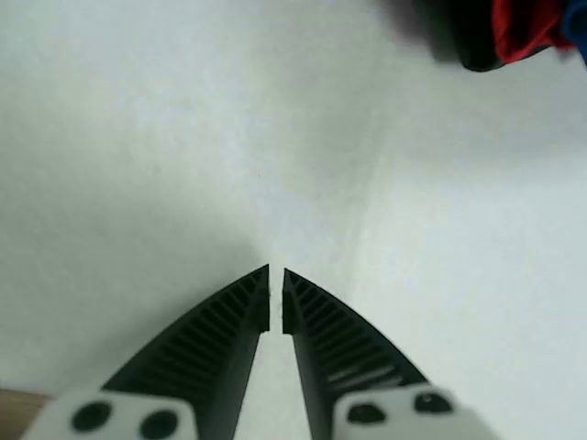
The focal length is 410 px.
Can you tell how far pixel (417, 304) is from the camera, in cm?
Somewhere near 14.6 centimeters.
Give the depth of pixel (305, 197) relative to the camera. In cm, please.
About 13.4 centimeters from the camera.
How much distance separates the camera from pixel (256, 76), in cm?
Somewhere near 13.1 centimeters.
